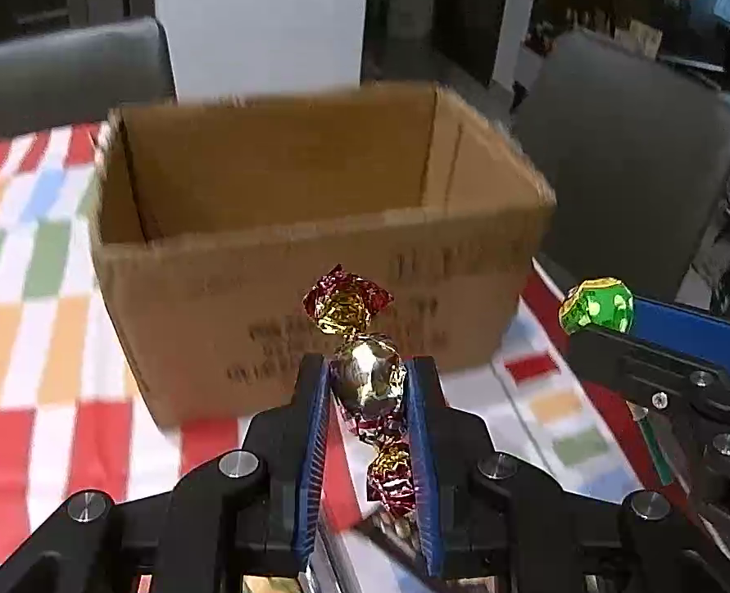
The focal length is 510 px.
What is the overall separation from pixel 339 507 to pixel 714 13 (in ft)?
11.381

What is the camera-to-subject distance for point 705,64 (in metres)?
2.466

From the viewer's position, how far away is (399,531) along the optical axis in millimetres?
254

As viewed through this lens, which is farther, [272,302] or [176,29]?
[176,29]

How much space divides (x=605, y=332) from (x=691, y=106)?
0.627 meters

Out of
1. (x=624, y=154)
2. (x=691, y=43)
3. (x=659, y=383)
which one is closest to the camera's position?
(x=659, y=383)

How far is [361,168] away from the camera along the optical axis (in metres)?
0.367

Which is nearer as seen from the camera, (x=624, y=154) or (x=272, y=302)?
(x=272, y=302)

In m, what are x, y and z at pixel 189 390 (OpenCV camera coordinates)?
(-0.098, 0.054, 0.268)

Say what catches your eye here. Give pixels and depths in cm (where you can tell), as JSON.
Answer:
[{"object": "lollipop", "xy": [599, 305], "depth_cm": 15.5}, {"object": "open cardboard box", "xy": [308, 219]}]

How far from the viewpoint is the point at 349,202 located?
0.387m

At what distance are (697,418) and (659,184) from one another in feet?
2.104

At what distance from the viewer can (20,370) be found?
12.14 inches

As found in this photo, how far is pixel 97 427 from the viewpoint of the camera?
290 millimetres

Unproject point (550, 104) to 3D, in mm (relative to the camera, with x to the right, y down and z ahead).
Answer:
(308, -311, 747)

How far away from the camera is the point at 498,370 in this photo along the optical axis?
1.161 ft

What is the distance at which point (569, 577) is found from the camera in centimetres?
5.6

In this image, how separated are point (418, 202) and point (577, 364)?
0.908 ft
